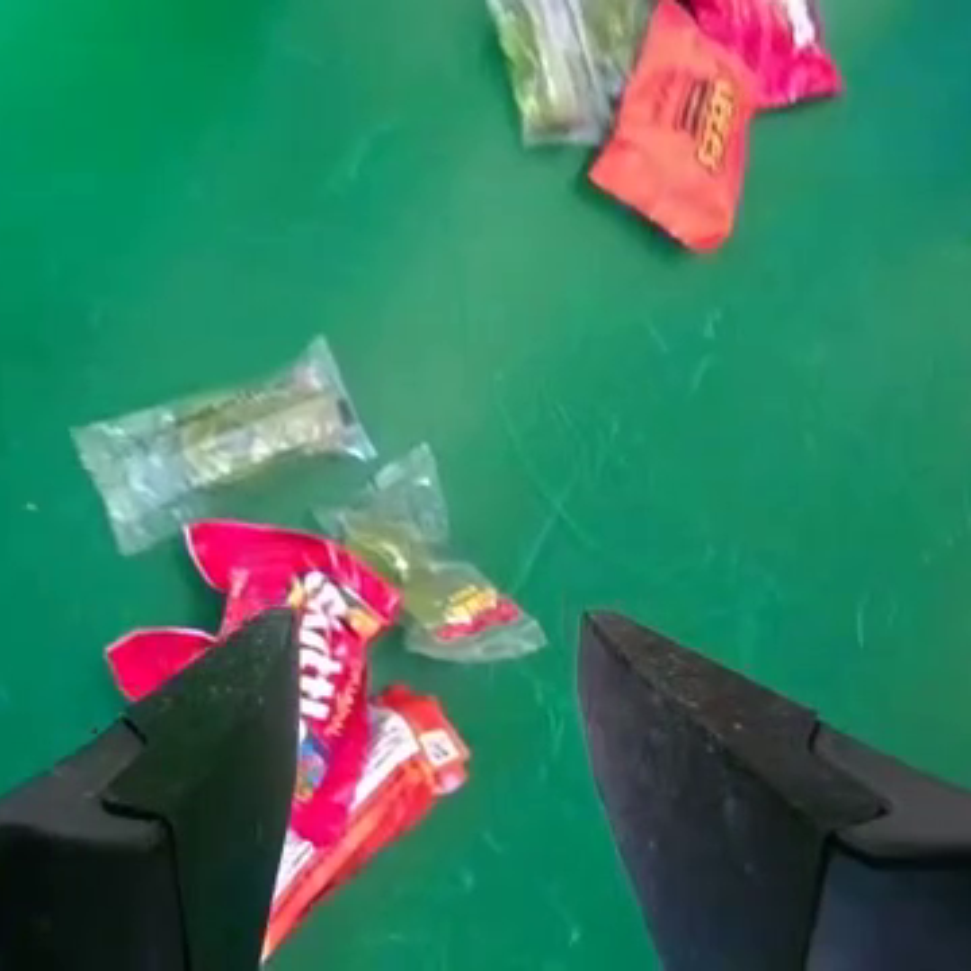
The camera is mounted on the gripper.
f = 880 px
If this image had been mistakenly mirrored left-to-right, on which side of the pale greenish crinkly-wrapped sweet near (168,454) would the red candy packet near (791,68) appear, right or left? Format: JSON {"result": "left"}
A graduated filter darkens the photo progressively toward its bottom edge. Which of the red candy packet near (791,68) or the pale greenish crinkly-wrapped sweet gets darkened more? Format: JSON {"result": "the pale greenish crinkly-wrapped sweet"}
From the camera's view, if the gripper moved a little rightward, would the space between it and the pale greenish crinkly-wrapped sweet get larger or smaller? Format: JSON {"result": "larger"}
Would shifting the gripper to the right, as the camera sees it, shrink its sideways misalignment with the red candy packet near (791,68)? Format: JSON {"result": "yes"}
